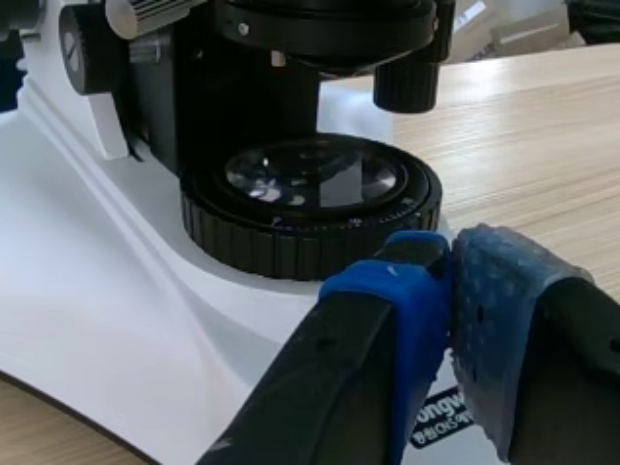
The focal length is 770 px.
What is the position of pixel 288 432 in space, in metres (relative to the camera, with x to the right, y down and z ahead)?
(-0.002, 0.020, 0.076)

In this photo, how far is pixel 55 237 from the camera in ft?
0.706

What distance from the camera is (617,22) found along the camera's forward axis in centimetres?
201.7

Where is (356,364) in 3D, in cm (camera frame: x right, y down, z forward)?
(0.5, 1.5, 8.8)

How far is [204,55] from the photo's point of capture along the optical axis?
0.199 metres

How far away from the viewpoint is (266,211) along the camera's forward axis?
174mm

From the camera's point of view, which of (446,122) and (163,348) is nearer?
(163,348)

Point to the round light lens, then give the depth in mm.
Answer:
[313, 190], 181 mm

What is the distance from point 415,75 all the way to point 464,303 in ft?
0.458

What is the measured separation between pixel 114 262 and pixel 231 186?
0.130 ft

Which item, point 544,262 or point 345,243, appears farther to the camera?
point 345,243

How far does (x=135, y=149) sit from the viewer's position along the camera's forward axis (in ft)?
0.773

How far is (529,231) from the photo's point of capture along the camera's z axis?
0.356m

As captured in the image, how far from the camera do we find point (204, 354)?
0.561ft

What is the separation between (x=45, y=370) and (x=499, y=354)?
0.151m

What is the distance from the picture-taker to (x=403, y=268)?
0.364 ft

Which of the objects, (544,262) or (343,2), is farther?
(343,2)

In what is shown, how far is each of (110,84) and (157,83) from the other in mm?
13
